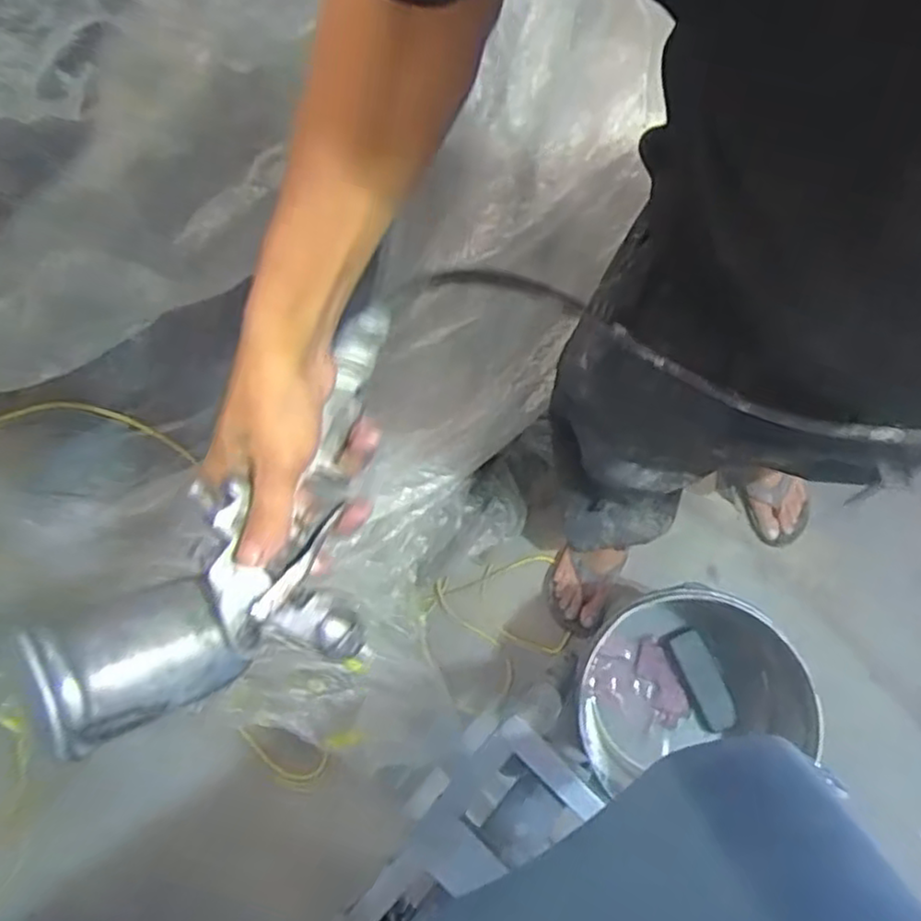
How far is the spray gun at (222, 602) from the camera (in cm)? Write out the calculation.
Edge pixels: (26, 672), (391, 320)
Actual size ≈ 29.6 cm
Size in pixels = sqrt((391 - 26)^2 + (672 - 320)^2) = 507 px
Focal length ≈ 700 px
Distance from the camera = focal length * actual size / size in pixels = 700 * 29.6 / 507 = 40.9 cm
